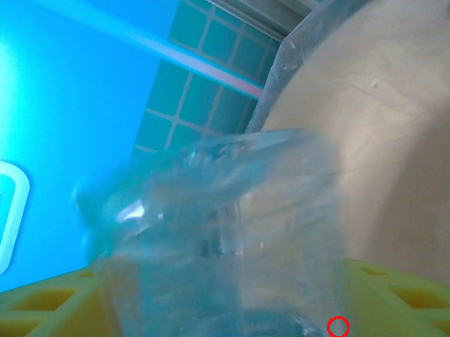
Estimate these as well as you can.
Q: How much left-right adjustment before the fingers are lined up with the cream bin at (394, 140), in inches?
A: Something like 6.6 inches right.
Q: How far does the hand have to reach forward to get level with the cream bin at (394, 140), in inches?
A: That'd be 7.7 inches.
